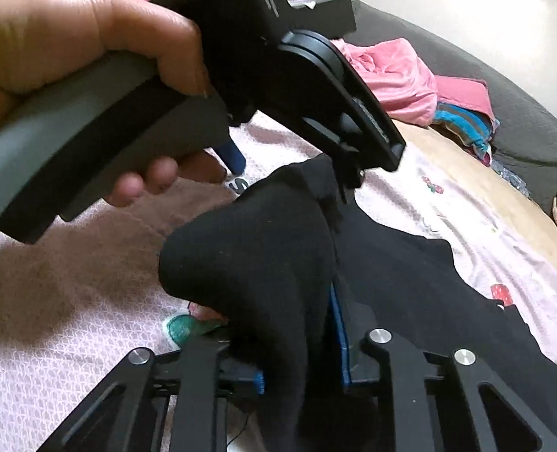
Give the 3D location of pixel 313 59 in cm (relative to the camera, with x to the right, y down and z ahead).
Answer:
(1.2, -6.4, 9.3)

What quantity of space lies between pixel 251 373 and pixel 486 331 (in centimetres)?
22.0

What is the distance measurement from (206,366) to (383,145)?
0.386 ft

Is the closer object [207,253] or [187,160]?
[207,253]

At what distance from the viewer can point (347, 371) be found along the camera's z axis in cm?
6.8

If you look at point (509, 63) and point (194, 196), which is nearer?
point (194, 196)

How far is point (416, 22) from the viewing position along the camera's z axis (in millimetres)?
1550

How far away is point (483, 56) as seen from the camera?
4.412 feet

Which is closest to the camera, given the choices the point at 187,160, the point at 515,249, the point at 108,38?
the point at 108,38

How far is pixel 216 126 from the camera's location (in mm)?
127

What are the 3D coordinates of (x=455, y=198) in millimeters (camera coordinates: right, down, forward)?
(340, -49, 461)

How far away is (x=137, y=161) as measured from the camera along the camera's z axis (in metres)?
0.098

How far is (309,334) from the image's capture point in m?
0.087

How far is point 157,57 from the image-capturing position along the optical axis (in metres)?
0.082

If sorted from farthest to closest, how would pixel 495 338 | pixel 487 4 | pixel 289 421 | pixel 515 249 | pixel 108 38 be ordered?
pixel 487 4 → pixel 515 249 → pixel 495 338 → pixel 289 421 → pixel 108 38

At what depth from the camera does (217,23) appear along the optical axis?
81 mm

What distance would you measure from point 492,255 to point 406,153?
0.942 ft

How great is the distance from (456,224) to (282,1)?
1.289 feet

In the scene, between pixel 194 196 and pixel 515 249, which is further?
pixel 515 249

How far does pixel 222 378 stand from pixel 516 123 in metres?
2.075

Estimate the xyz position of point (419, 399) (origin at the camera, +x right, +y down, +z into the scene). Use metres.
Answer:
(0.032, 0.042, 0.051)

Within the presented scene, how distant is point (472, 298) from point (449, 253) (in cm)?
5.5

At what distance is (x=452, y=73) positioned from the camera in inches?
55.56
